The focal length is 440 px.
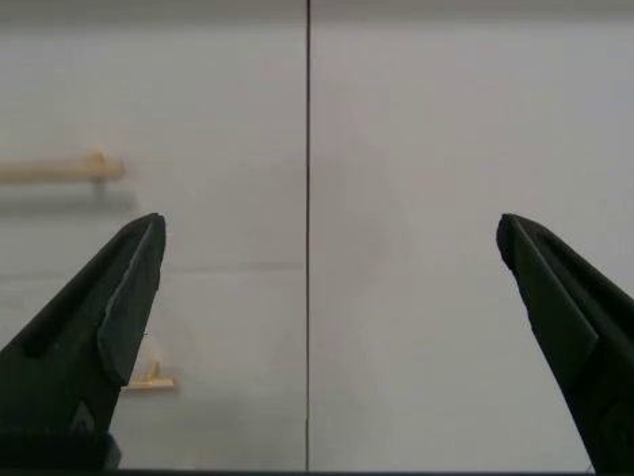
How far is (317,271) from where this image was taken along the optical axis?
0.40 meters

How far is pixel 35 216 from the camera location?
327 millimetres

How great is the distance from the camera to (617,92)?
12.99 inches

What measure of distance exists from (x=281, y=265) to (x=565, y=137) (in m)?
0.25

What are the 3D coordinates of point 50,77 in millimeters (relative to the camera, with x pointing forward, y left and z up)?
(269, 169, 101)

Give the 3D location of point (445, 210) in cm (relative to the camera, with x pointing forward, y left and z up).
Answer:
(37.7, -10.8, 2.3)

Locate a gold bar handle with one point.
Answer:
[10, 170]

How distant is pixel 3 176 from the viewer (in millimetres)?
299

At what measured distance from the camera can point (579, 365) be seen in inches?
3.62

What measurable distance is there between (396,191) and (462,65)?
105 mm

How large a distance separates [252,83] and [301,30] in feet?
0.15

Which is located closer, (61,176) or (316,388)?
(61,176)

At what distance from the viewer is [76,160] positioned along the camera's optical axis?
30.4 cm

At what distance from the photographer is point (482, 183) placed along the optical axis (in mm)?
366

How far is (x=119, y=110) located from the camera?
28.8 centimetres

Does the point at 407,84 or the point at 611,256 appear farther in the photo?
the point at 611,256

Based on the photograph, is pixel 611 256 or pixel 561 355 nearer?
pixel 561 355

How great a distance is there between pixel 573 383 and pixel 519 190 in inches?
12.26
